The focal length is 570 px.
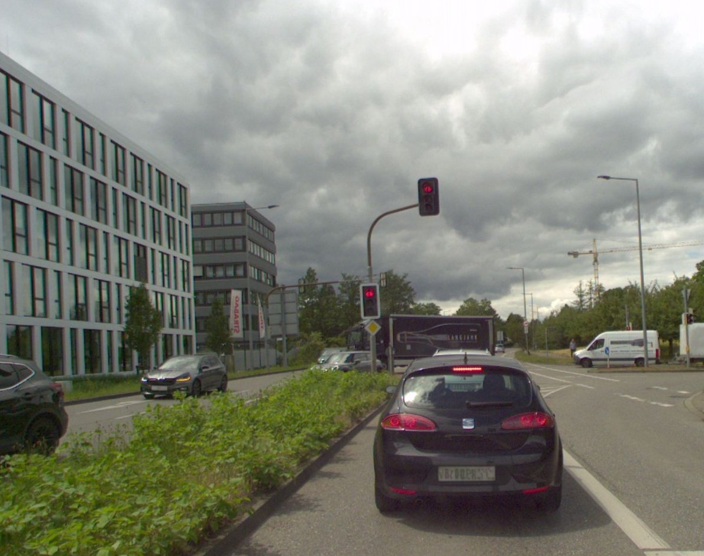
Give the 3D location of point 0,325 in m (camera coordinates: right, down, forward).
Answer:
(-18.45, 2.74, 34.13)

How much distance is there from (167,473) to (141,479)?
0.25 meters

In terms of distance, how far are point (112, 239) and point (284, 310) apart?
1340 cm

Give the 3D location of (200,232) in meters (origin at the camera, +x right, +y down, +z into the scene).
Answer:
(-18.49, -5.31, 78.28)

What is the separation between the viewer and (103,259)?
146ft

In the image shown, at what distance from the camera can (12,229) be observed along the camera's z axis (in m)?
36.3

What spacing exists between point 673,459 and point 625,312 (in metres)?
41.1

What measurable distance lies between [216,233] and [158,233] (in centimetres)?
2459

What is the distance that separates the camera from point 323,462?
7.45 metres

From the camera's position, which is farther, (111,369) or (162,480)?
(111,369)

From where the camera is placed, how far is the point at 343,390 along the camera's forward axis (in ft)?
45.5

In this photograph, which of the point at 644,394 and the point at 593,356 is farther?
the point at 593,356

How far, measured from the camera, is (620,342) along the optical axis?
36.7 m

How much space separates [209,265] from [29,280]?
133 feet

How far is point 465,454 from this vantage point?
4.60 meters

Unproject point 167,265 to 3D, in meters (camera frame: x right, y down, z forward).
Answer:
(-15.70, -0.80, 54.45)

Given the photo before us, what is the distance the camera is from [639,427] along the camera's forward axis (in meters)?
9.55

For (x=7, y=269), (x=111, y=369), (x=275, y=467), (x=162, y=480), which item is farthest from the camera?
(x=111, y=369)

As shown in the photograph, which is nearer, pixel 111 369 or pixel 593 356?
pixel 593 356

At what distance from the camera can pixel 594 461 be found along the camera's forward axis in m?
6.93

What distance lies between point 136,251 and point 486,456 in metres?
48.3

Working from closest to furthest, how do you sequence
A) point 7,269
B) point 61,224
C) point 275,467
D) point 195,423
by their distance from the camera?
point 275,467 → point 195,423 → point 7,269 → point 61,224

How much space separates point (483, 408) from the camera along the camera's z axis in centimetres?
469
